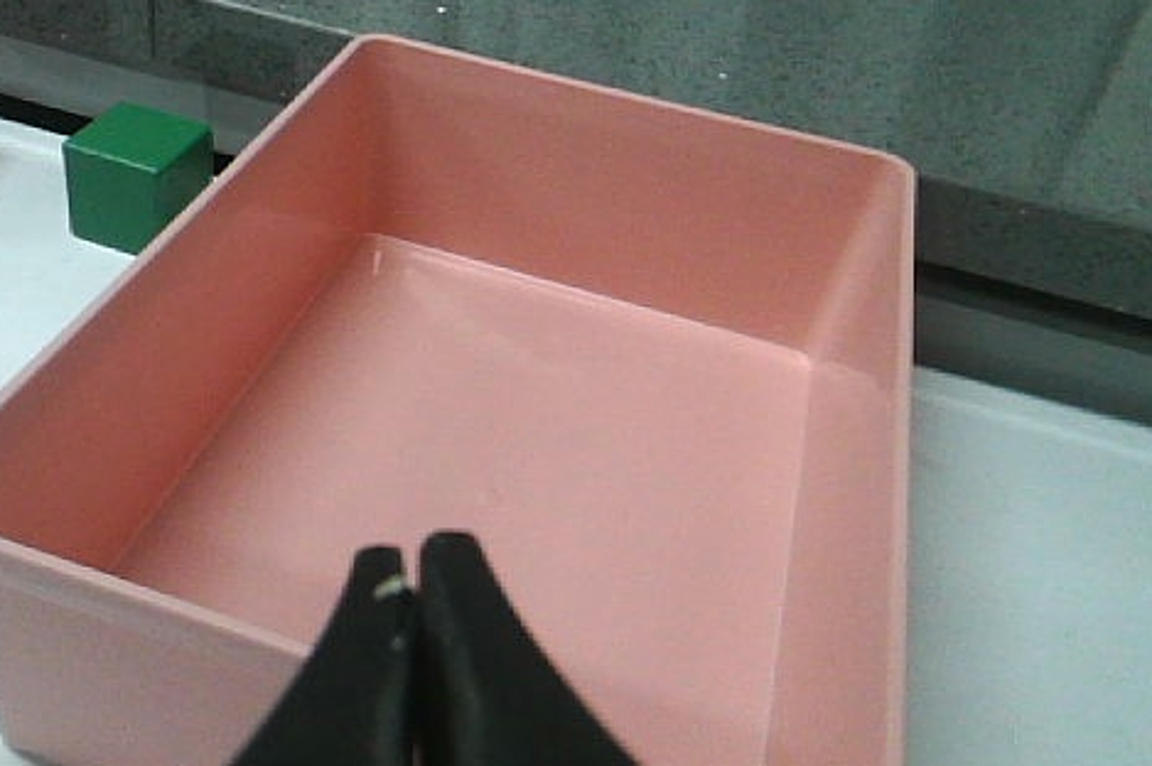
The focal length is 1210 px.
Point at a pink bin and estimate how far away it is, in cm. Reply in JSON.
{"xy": [440, 408], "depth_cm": 48.8}
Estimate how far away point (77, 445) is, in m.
0.365
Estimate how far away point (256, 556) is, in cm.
41.7
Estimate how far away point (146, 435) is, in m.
0.407
